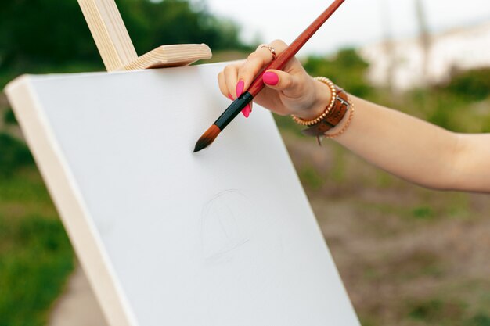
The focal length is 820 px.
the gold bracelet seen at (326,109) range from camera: 94.9cm
